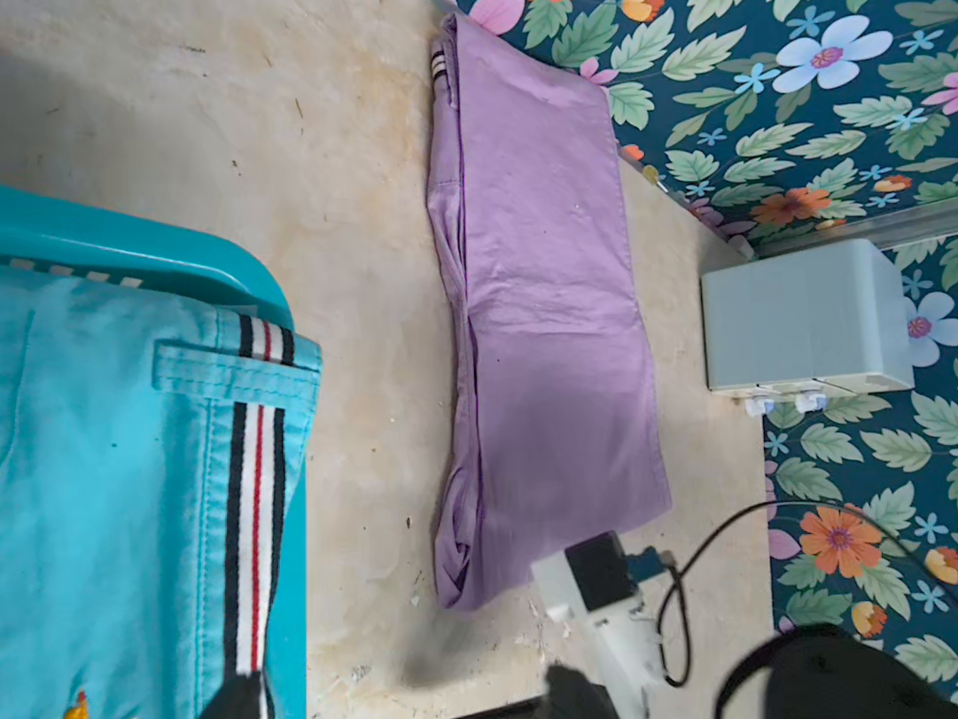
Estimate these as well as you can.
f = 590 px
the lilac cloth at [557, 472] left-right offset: 10.7 centimeters right
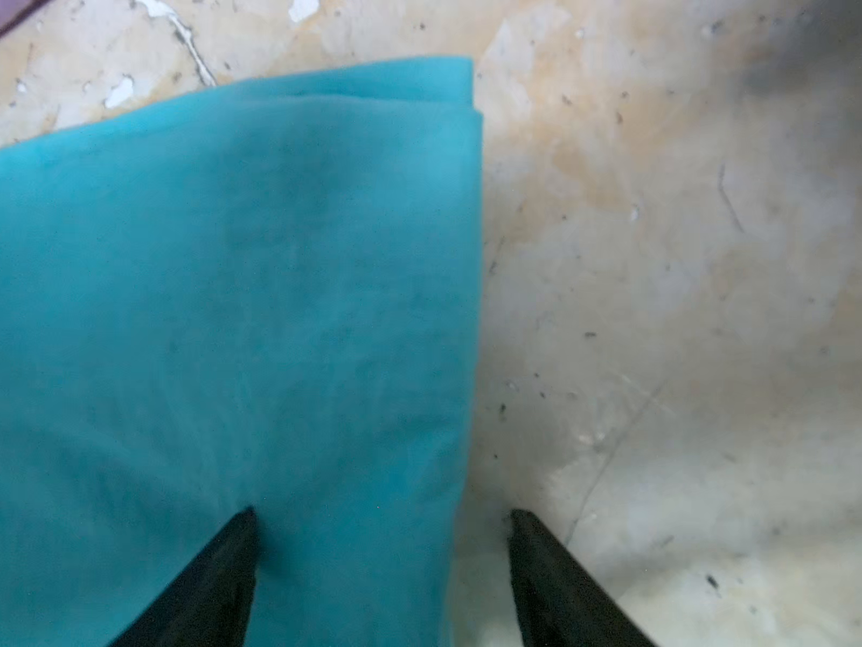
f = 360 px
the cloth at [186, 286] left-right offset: 5.7 centimeters left
